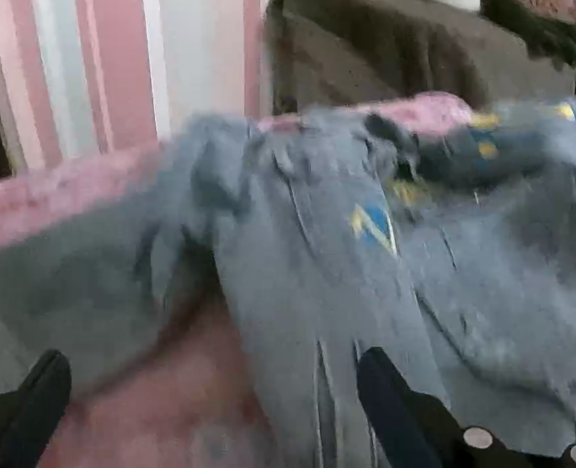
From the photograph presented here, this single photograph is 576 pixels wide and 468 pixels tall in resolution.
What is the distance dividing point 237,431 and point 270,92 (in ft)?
3.24

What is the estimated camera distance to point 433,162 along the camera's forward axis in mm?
423

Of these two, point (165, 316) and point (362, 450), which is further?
point (165, 316)

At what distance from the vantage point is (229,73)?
97.6 centimetres

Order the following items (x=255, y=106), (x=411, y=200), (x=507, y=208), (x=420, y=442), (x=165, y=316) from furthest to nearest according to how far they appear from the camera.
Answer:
(x=255, y=106), (x=411, y=200), (x=507, y=208), (x=165, y=316), (x=420, y=442)

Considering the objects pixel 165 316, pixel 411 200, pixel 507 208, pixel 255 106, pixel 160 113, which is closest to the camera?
pixel 165 316

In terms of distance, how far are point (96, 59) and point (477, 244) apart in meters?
0.82

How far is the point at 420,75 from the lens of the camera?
0.68 m

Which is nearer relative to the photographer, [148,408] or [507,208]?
[148,408]

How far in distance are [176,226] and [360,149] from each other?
0.485 ft

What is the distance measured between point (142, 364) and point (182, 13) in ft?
2.74

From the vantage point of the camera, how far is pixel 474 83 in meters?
0.68

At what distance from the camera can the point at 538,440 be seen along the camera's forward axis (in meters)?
0.19

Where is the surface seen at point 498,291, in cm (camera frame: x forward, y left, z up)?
(30.5, -17.5, -4.4)

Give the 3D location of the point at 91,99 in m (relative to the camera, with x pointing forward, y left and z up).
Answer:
(0.826, 0.432, 0.311)

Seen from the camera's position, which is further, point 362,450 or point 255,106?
point 255,106

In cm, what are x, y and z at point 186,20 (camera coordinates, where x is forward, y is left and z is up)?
(84.0, 21.2, 49.4)

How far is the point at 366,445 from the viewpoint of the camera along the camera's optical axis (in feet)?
0.50

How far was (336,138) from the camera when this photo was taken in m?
0.28

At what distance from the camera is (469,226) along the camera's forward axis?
36.5cm

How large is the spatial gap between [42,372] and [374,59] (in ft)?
2.48

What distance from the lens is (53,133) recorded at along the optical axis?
2.678 ft

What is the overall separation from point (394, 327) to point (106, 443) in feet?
0.56
